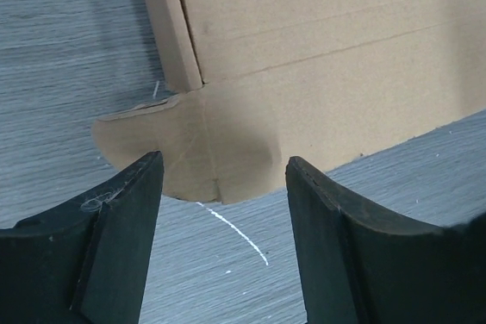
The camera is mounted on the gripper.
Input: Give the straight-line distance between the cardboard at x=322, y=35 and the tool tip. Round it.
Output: 3 inches
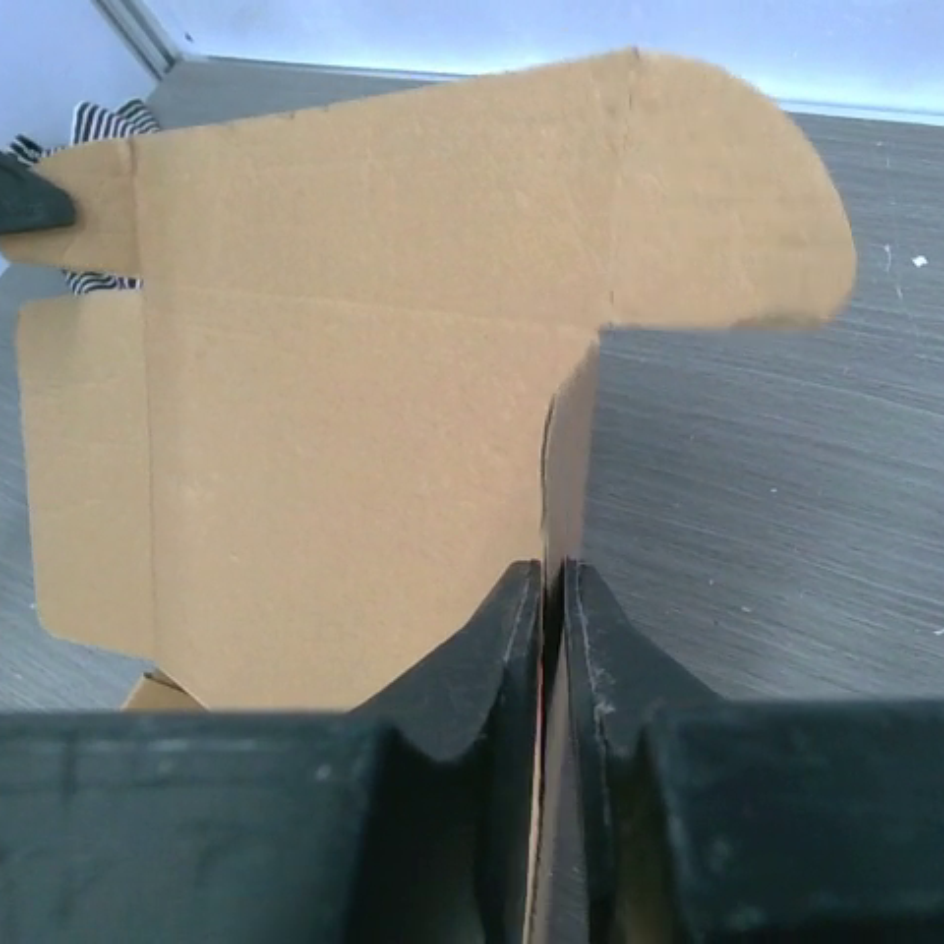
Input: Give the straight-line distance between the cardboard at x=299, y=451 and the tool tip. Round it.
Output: 5 inches
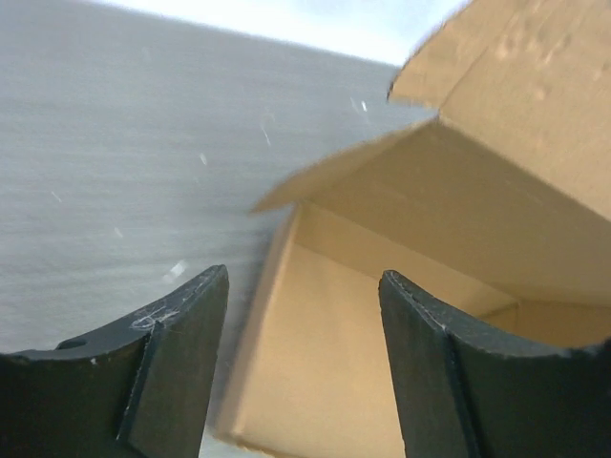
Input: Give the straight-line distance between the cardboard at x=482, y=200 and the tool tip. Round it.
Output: 5 inches
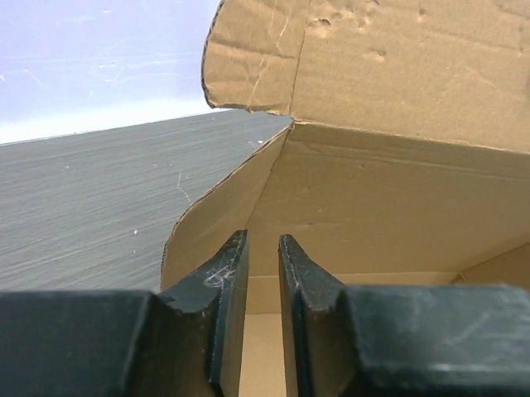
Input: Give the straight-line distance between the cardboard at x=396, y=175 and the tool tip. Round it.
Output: 3 inches
